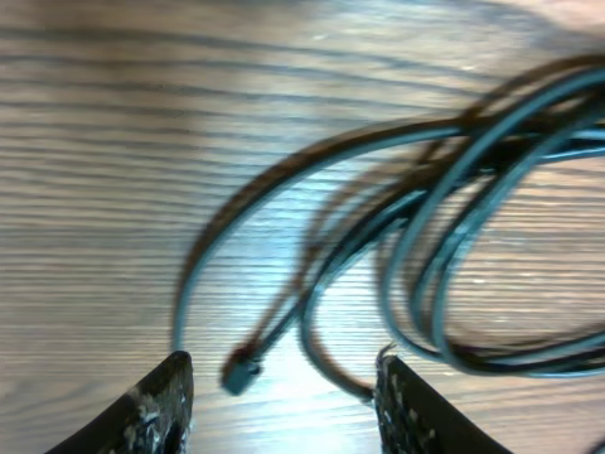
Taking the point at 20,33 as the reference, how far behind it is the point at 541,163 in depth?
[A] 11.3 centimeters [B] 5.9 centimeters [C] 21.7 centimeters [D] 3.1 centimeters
[D]

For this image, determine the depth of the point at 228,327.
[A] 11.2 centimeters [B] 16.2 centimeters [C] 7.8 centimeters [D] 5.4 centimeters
[B]

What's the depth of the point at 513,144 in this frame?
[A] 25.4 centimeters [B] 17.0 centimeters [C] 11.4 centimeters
[C]

